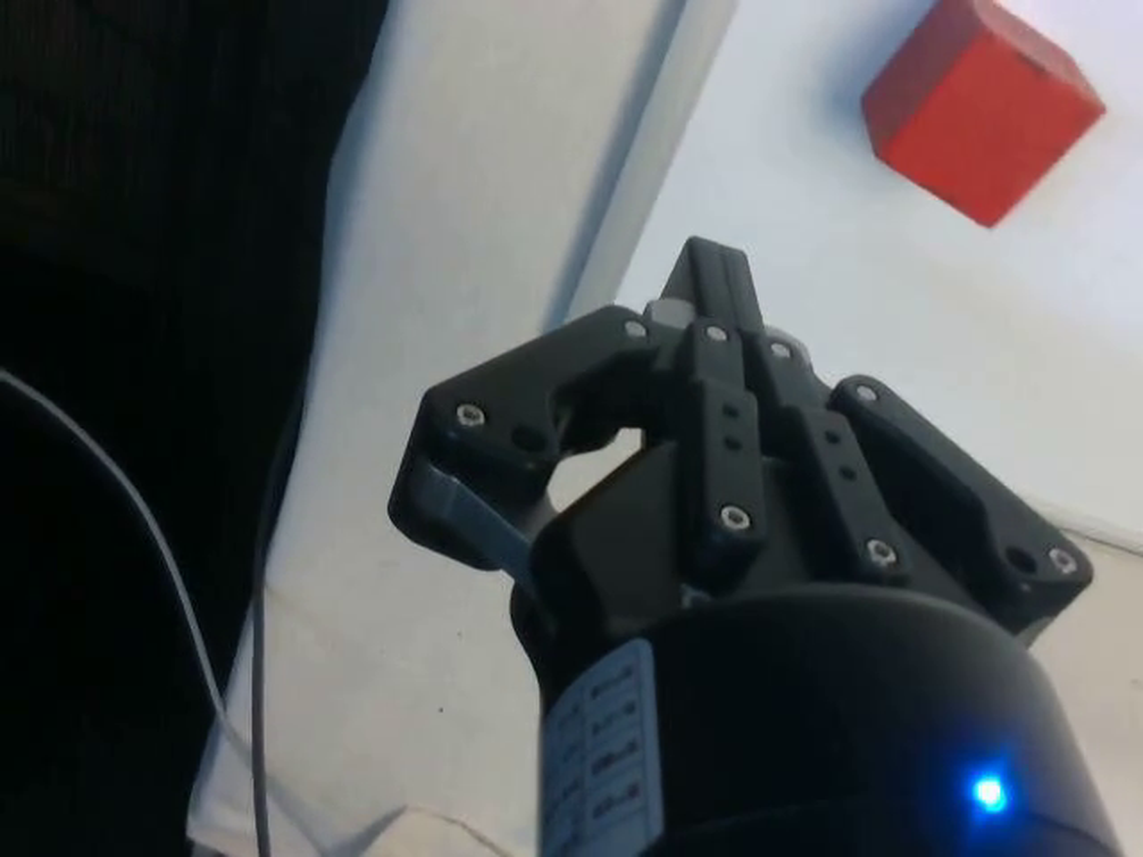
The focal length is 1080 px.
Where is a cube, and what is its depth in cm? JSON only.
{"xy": [981, 106], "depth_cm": 33.4}
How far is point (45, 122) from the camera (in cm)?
125.0
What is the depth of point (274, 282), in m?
1.336
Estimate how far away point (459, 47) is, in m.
0.398
